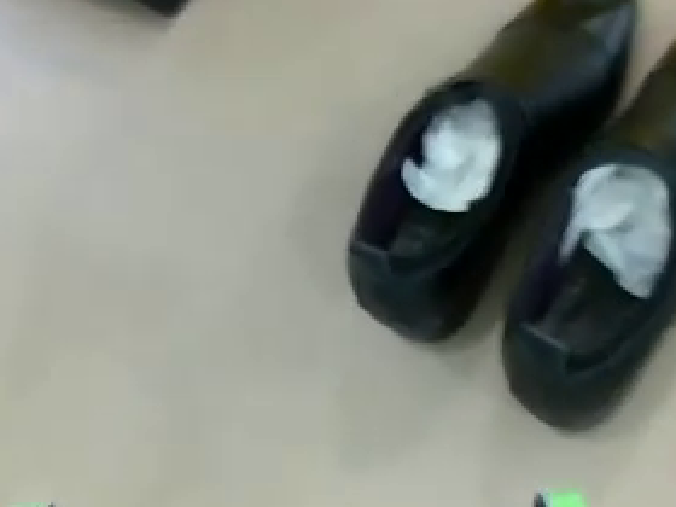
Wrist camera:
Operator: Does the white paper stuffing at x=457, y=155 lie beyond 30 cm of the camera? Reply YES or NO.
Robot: YES
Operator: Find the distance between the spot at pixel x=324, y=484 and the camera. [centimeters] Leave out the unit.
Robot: 50
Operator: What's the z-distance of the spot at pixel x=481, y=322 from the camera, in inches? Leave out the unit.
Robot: 20
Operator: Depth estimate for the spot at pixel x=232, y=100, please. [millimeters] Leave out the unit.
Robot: 625
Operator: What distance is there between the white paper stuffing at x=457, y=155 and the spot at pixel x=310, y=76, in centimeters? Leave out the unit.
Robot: 17
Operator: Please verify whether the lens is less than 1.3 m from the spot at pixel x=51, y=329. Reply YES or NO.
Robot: YES
